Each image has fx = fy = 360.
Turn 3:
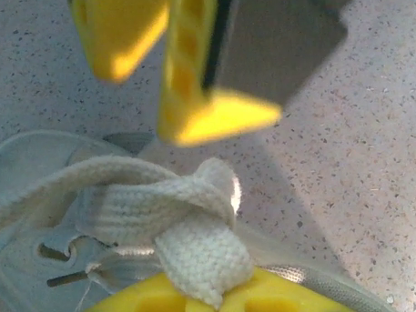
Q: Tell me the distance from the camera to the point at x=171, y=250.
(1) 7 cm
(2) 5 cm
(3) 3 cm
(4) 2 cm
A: (1) 7 cm
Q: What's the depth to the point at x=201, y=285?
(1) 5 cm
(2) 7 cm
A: (2) 7 cm
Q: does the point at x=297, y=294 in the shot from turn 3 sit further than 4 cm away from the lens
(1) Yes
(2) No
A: (1) Yes
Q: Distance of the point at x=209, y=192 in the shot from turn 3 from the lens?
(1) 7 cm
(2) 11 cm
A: (1) 7 cm
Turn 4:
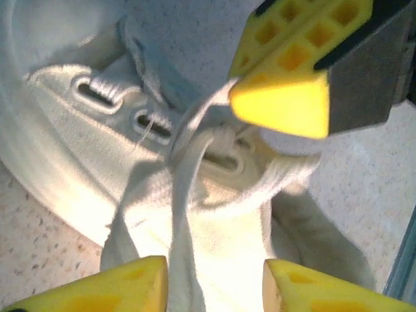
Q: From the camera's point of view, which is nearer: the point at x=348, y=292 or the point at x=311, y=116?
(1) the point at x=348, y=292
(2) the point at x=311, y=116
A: (1) the point at x=348, y=292
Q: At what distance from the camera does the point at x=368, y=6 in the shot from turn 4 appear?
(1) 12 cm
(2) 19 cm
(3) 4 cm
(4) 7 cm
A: (1) 12 cm
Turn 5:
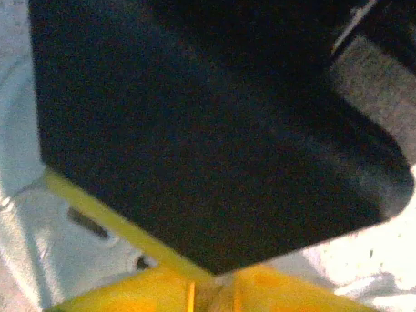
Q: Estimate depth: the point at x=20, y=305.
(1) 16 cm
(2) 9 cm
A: (1) 16 cm
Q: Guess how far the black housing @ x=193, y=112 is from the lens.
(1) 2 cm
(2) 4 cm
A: (2) 4 cm
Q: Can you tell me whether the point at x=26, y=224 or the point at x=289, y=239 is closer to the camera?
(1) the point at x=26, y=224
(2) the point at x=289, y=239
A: (2) the point at x=289, y=239
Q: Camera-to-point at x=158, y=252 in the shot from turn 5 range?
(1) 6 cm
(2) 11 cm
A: (1) 6 cm
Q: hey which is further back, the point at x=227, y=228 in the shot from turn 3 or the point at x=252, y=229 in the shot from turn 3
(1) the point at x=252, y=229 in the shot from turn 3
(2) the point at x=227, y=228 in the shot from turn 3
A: (1) the point at x=252, y=229 in the shot from turn 3
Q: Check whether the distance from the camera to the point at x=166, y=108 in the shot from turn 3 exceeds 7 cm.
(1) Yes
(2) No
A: (1) Yes
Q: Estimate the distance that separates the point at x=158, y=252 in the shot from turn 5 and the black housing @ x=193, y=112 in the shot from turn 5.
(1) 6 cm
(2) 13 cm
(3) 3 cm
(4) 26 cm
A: (3) 3 cm
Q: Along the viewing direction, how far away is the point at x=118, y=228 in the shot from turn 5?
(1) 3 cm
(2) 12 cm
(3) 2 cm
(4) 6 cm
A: (4) 6 cm
